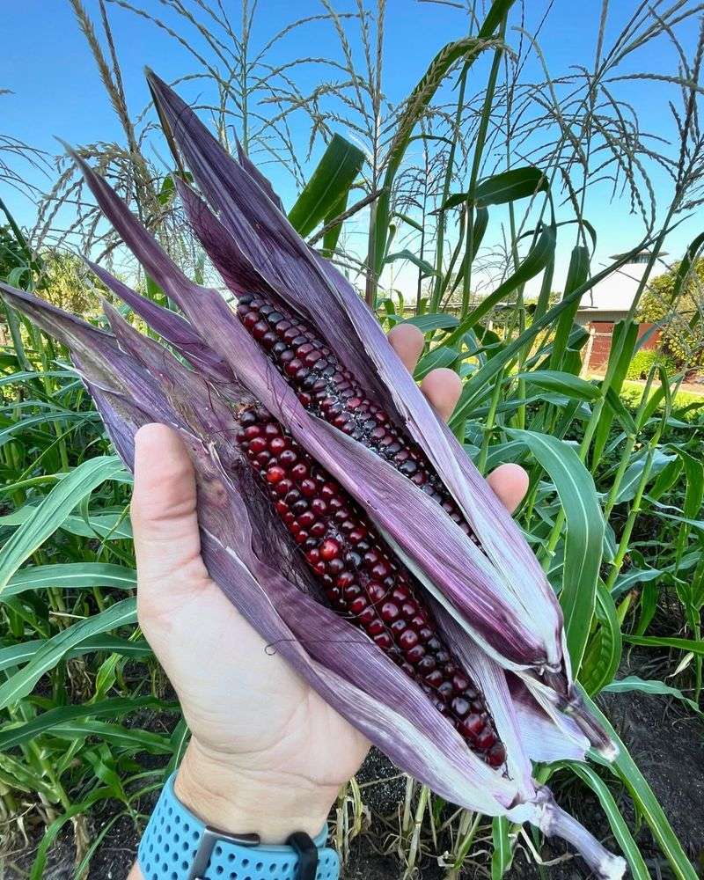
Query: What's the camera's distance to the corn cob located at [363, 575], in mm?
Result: 209
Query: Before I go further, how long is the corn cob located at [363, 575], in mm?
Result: 160
